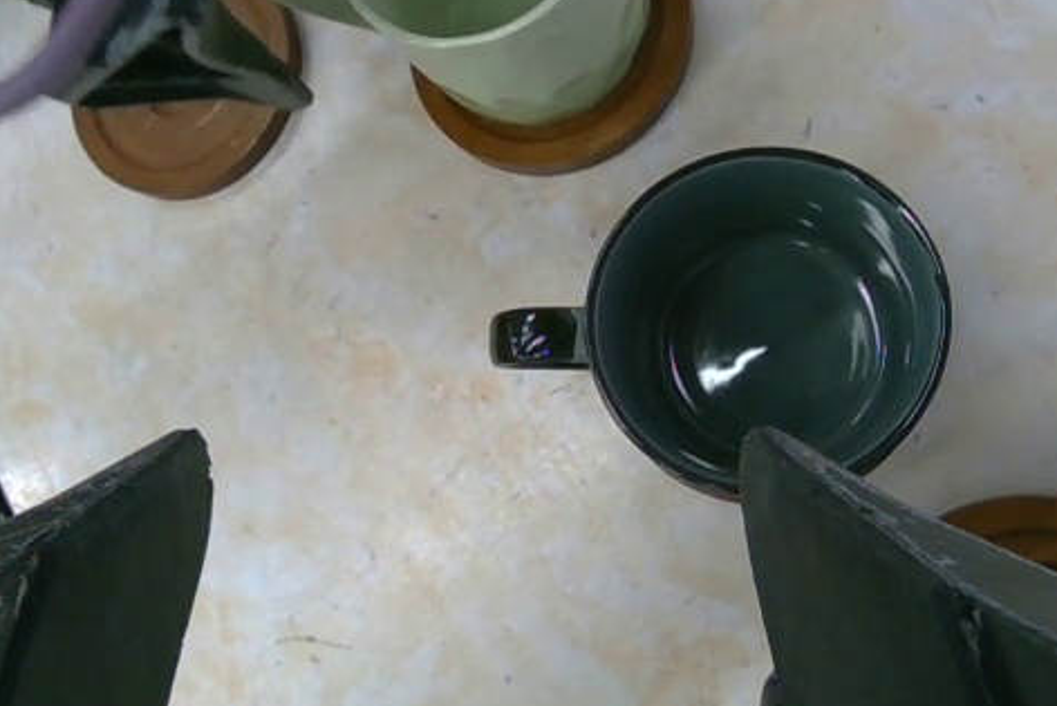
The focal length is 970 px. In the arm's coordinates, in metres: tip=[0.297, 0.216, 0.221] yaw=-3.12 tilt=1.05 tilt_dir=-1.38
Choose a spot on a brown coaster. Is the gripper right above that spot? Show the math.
Brown coaster: at (574, 142)
Where the gripper would land: (645, 463)
Error right in the picture ≈ -0.022 m
Error up in the picture ≈ 0.115 m
Picture right, in the arm's axes = (cos(yaw), sin(yaw)) = (cos(-3.12), sin(-3.12)) = (-1.000, -0.022)
Picture up, in the arm's axes = (-sin(yaw), cos(yaw)) = (0.022, -1.000)
Move = error right × picture right + error up × picture up = -0.022 × (-1.000, -0.022) + 0.115 × (0.022, -1.000) = (0.025, -0.115) m
New position = tip + move = (0.297, 0.216) + (0.025, -0.115) = (0.322, 0.101) m
Distance to move = √(0.025² + (-0.115)²) = 0.118 m
Lined up (within 0.02 m)? 0.118 ≥ 0.02, so no
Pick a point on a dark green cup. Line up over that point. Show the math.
Dark green cup: at (760, 321)
Where the gripper would land: (645, 463)
Error right in the picture ≈ 0.042 m
Error up in the picture ≈ 0.046 m
Picture right, in the arm's axes = (cos(yaw), sin(yaw)) = (cos(-3.12), sin(-3.12)) = (-1.000, -0.022)
Picture up, in the arm's axes = (-sin(yaw), cos(yaw)) = (0.022, -1.000)
Move = error right × picture right + error up × picture up = 0.042 × (-1.000, -0.022) + 0.046 × (0.022, -1.000) = (-0.041, -0.047) m
New position = tip + move = (0.297, 0.216) + (-0.041, -0.047) = (0.256, 0.169) m
Distance to move = √((-0.041)² + (-0.047)²) = 0.062 m
Lined up before moving (within 0.02 m)? 0.062 ≥ 0.02, so no
